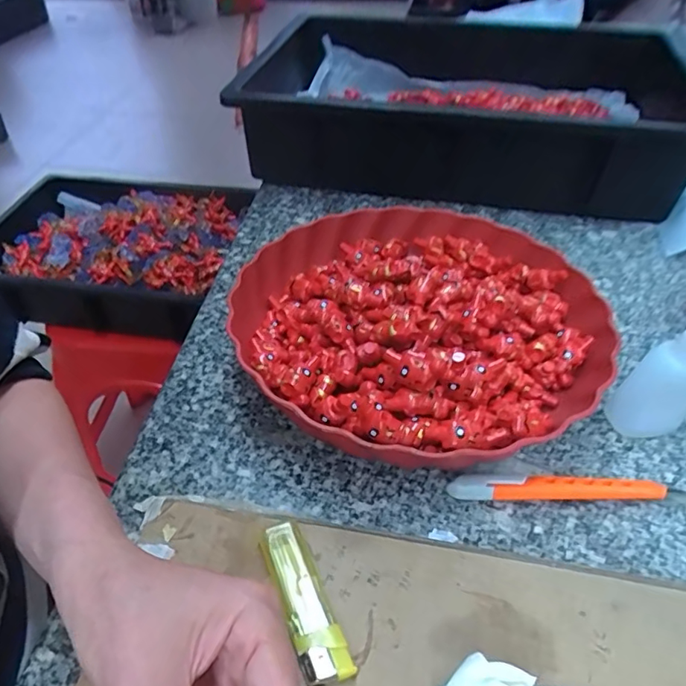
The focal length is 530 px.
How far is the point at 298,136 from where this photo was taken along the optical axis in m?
0.524

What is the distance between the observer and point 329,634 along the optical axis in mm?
232

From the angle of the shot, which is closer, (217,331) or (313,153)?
(217,331)

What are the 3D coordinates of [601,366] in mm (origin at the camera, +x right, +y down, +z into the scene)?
(157, 16, 341)

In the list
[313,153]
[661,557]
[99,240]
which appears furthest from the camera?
[99,240]

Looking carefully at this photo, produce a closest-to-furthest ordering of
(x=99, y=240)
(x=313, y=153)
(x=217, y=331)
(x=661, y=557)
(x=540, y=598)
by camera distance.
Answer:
(x=540, y=598) → (x=661, y=557) → (x=217, y=331) → (x=313, y=153) → (x=99, y=240)

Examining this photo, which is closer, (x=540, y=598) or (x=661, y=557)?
(x=540, y=598)

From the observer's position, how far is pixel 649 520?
30.7 cm

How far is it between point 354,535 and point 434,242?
0.867 feet

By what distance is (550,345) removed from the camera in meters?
0.361

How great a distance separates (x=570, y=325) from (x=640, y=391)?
63mm

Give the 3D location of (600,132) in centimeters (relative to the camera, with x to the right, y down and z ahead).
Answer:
(21.3, -17.4, 48.4)

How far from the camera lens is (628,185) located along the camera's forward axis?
54.6cm

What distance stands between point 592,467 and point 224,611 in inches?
9.73

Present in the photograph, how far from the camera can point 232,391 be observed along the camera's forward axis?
1.197ft

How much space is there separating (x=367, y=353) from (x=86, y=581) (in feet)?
0.641

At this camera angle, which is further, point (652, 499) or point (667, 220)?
point (667, 220)

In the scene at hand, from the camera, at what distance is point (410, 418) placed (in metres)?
0.294

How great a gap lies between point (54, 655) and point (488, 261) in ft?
1.229

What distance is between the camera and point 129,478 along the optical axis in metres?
0.308

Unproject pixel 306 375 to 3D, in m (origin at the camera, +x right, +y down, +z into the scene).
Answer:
(-0.022, 0.020, 0.310)

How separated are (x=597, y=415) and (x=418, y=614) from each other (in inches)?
7.50

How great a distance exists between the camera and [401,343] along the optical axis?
0.332 m
